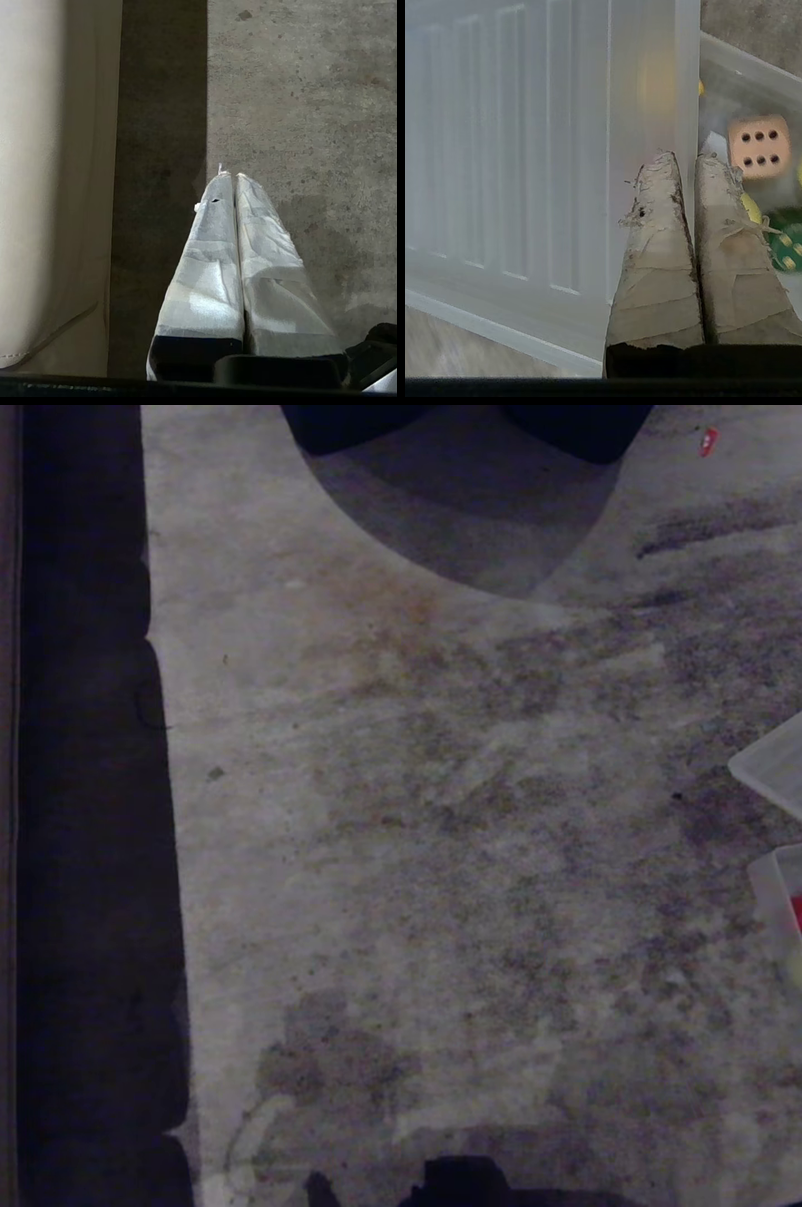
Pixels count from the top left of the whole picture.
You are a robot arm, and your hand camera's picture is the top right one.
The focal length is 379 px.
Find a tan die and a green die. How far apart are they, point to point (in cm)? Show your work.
Tan die: pixel (760, 147), depth ≈ 32.6 cm
Green die: pixel (797, 240), depth ≈ 34.1 cm
Gap in the image plane ≈ 9.0 cm
Depth gap = 34.1 − 32.6 = 1.5 cm
Distance = √(gap in the image plane² + depth gap²) = √(9.0² + 1.5²) = 9.1 cm
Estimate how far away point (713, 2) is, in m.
0.356
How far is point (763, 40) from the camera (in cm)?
35.7
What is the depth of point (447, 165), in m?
0.228
